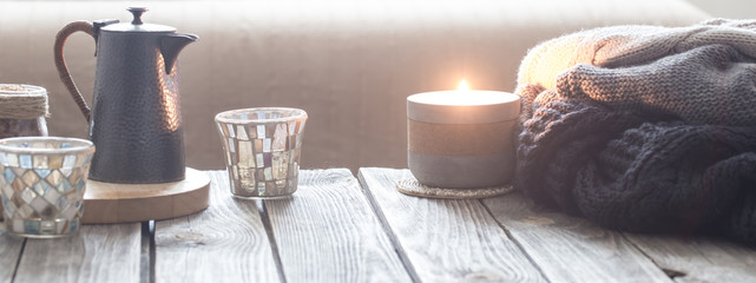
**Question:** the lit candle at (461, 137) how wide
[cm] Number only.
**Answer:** 10.3

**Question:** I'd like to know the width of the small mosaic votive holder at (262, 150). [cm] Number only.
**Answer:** 8.7

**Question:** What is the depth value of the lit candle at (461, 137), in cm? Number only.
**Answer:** 146.0

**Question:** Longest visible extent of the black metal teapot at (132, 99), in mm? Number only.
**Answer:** 167

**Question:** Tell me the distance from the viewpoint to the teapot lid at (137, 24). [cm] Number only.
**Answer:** 143.0

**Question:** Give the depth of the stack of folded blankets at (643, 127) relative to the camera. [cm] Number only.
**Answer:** 135.1

